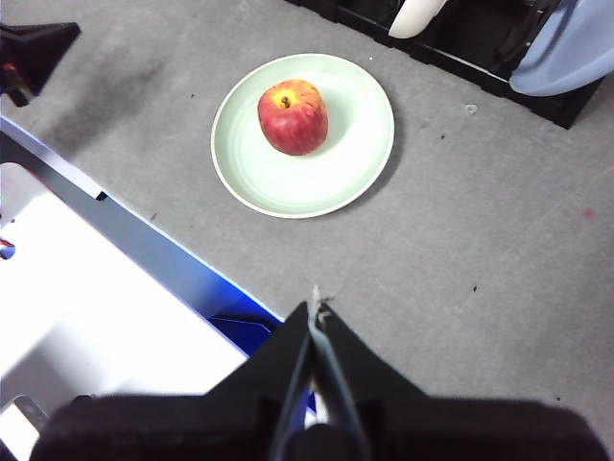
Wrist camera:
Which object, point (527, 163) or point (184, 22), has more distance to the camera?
point (184, 22)
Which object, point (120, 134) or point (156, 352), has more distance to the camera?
point (120, 134)
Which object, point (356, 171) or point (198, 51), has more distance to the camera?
point (198, 51)
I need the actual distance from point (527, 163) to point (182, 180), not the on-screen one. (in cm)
37.0
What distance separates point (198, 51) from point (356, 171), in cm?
26.8
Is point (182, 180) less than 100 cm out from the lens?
yes
